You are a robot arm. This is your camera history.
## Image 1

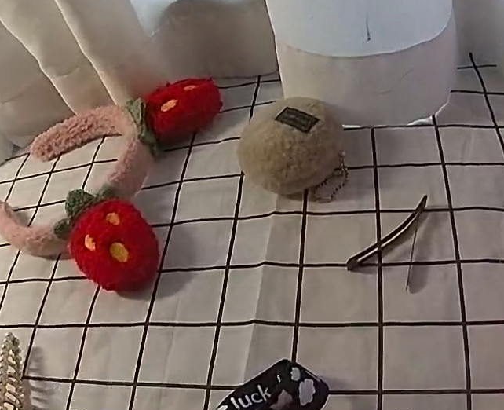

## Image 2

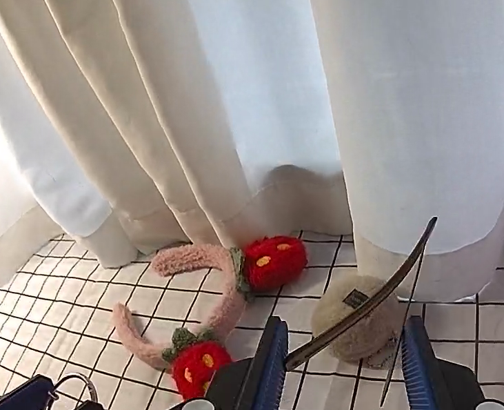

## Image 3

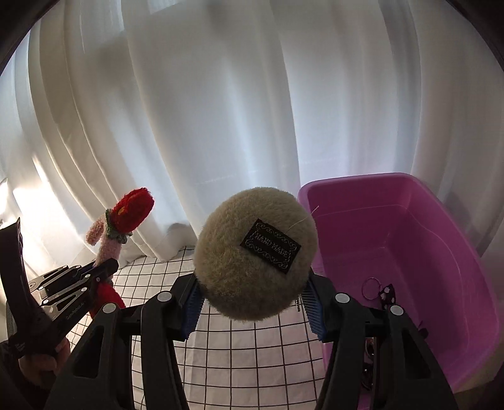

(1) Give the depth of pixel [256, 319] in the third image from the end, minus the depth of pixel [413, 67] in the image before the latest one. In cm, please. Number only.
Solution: 5.9
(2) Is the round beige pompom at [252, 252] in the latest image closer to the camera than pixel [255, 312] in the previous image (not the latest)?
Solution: yes
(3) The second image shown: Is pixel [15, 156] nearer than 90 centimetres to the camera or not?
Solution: yes
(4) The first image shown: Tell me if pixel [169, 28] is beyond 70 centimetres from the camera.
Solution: no
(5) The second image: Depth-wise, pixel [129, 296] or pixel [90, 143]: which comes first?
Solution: pixel [90, 143]
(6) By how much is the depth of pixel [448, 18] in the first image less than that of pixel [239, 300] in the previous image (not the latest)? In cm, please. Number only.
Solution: 9.9
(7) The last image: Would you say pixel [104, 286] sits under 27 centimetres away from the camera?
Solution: yes
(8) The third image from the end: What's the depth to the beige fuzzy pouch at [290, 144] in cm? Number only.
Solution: 30.4
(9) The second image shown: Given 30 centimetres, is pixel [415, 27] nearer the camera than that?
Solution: yes
